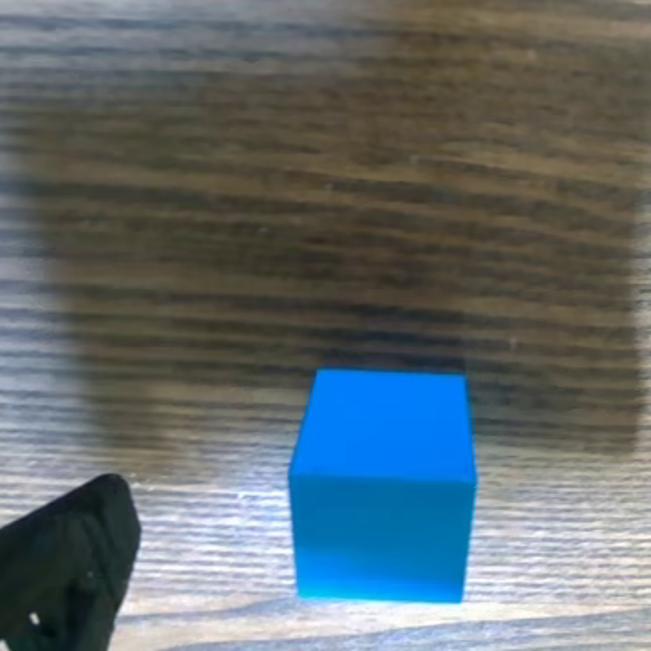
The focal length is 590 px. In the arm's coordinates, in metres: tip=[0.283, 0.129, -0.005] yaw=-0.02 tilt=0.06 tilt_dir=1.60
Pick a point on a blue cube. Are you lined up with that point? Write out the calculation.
Blue cube: at (382, 483)
Spot straight below the gripper: (402, 513)
Gap right in the picture ≈ -0.002 m
Gap up in the picture ≈ 0.018 m
Picture right, in the arm's axes = (cos(yaw), sin(yaw)) = (cos(-0.02), sin(-0.02)) = (1.000, -0.020)
Picture up, in the arm's axes = (-sin(yaw), cos(yaw)) = (0.020, 1.000)
Move = gap right × picture right + gap up × picture up = -0.002 × (1.000, -0.020) + 0.018 × (0.020, 1.000) = (-0.002, 0.018) m
New position = tip + move = (0.283, 0.129) + (-0.002, 0.018) = (0.281, 0.147) m
Length of the move = √((-0.002)² + 0.018²) = 0.018 m
Lined up (within 0.02 m)? 0.018 < 0.02, so yes
